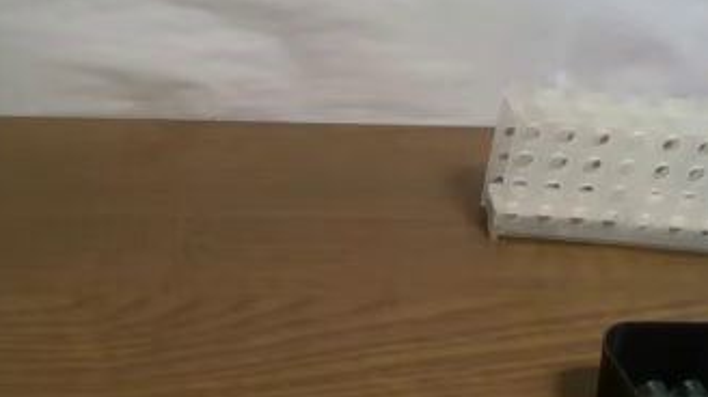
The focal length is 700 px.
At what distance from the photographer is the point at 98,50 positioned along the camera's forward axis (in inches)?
23.04

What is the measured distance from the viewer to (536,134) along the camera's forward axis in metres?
0.468

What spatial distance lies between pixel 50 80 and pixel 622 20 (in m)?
0.505

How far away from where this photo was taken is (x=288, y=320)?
395mm

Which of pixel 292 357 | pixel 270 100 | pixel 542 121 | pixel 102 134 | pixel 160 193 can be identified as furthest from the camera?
pixel 270 100

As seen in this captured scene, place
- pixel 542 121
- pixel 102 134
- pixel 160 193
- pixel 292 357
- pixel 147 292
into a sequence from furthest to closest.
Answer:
pixel 102 134
pixel 160 193
pixel 542 121
pixel 147 292
pixel 292 357

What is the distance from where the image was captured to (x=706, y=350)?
0.359 metres

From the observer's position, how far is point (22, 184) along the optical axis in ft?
1.628

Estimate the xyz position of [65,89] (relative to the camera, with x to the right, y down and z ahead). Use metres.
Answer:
(-0.256, -0.097, 0.598)

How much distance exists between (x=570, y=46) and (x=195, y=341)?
0.444 m

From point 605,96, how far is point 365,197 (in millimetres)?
178

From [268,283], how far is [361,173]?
17.0cm

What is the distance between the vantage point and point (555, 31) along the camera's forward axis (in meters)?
0.637

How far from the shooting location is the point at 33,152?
54.4 centimetres

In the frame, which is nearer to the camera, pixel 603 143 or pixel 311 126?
pixel 603 143

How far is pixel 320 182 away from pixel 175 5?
7.73 inches

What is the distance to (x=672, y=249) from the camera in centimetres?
50.9

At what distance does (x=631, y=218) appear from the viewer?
0.505 meters

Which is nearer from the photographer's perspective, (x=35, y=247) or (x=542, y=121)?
(x=35, y=247)

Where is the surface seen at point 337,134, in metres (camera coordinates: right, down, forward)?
(-0.016, -0.056, 0.627)

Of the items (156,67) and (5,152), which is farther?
(156,67)

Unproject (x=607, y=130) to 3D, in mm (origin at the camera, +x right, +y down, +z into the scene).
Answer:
(161, -43, 471)

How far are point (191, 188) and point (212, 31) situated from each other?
0.507 ft
